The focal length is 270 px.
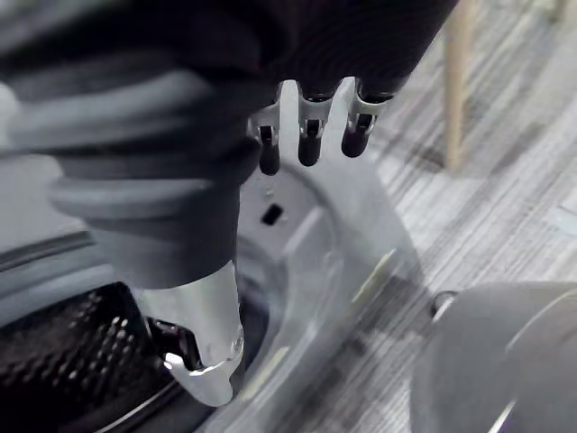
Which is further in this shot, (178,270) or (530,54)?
(530,54)

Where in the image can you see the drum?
(71, 361)

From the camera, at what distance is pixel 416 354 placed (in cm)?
50.8

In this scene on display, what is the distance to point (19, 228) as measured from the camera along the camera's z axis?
0.111 m

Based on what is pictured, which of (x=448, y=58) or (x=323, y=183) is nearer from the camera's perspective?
(x=323, y=183)

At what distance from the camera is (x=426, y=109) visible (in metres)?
0.628

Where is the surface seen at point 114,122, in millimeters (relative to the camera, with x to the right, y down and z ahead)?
(-28, -18, 46)

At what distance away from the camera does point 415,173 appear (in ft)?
1.966

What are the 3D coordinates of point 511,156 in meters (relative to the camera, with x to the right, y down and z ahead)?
(0.443, -0.134, 0.519)

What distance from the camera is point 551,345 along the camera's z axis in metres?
0.140

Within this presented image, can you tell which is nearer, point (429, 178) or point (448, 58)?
point (448, 58)

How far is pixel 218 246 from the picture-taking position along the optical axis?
0.071 m

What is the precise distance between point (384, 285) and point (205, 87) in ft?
1.910

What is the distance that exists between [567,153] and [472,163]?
0.474 feet

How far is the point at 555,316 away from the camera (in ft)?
0.497

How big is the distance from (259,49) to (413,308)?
0.581m

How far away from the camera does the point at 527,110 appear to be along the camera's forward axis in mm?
526

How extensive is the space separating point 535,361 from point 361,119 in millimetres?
155
